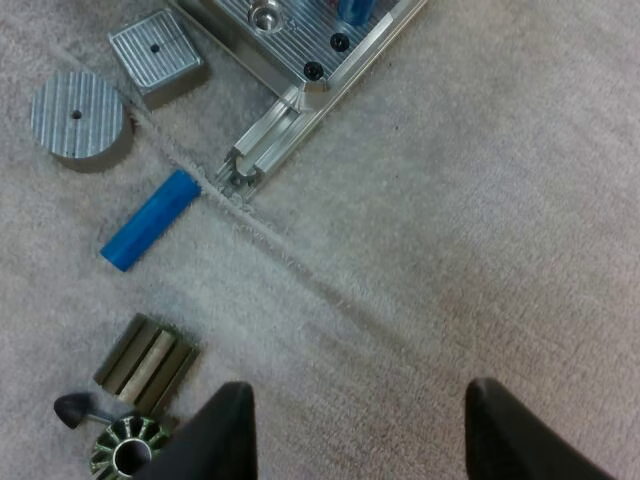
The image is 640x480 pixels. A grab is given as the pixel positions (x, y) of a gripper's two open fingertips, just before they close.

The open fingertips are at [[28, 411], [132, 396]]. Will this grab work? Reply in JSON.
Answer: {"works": true}

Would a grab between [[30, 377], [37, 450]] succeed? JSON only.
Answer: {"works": false, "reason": "misses"}

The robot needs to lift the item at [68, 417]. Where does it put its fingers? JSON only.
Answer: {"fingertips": [[80, 371], [83, 445]]}

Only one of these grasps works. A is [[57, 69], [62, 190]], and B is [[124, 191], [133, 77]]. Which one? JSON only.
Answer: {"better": "A", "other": "blocked"}

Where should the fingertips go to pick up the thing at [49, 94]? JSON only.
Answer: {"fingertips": [[81, 186], [98, 72]]}

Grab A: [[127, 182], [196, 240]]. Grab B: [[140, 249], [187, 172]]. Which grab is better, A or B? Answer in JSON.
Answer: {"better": "A", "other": "too_narrow"}

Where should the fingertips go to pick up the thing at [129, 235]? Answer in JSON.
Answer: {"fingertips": [[128, 195], [182, 241]]}

